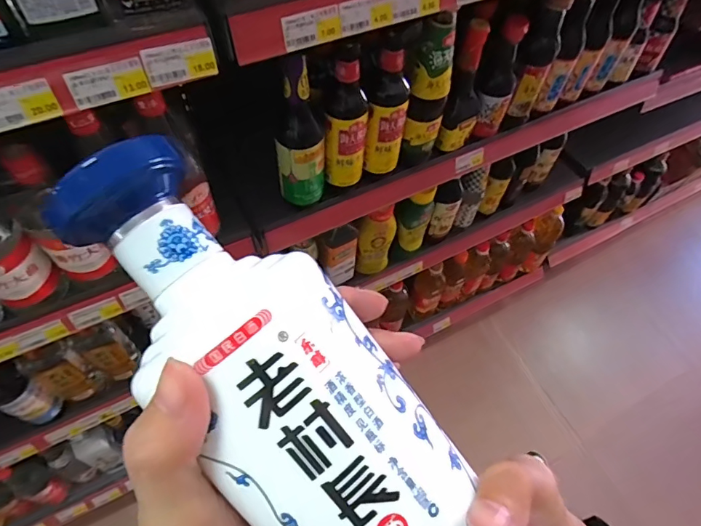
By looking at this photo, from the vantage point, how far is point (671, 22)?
80.0 cm

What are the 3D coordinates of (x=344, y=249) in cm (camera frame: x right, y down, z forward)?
(-1.2, -2.5, 86.5)

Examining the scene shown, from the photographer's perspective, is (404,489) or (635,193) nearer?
(404,489)

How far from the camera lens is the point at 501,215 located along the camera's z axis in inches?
44.25

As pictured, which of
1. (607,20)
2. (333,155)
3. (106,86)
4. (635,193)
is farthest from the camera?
(635,193)

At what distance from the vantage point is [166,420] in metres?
0.138

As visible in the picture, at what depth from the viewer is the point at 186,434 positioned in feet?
0.456

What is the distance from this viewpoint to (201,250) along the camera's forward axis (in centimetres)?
16.8

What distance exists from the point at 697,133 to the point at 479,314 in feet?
2.621

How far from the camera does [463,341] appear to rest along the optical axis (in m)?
1.389

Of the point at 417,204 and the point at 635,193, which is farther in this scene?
the point at 635,193

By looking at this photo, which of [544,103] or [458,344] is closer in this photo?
[544,103]

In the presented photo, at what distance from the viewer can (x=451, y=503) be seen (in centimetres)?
17.1

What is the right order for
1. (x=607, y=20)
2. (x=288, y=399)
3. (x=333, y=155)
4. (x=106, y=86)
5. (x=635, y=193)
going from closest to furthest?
(x=288, y=399), (x=106, y=86), (x=333, y=155), (x=607, y=20), (x=635, y=193)

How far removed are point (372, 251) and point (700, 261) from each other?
4.286 feet

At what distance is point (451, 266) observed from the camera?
3.784 ft

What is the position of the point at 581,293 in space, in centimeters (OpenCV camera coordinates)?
(76.2, 10.0, 152.0)

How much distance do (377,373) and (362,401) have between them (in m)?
0.013

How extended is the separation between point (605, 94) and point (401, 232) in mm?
474

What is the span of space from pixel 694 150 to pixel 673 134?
0.316 meters

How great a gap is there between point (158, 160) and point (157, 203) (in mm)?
16

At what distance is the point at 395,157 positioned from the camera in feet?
2.300

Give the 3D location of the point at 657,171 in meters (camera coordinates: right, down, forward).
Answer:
(0.901, -0.270, 1.353)
